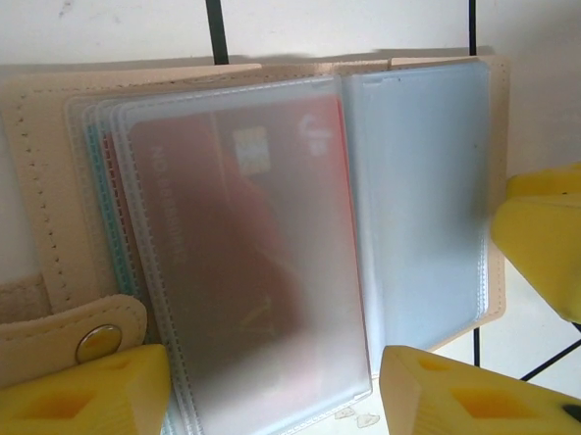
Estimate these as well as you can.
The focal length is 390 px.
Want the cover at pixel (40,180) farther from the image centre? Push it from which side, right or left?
right
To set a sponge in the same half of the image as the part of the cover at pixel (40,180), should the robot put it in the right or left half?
left
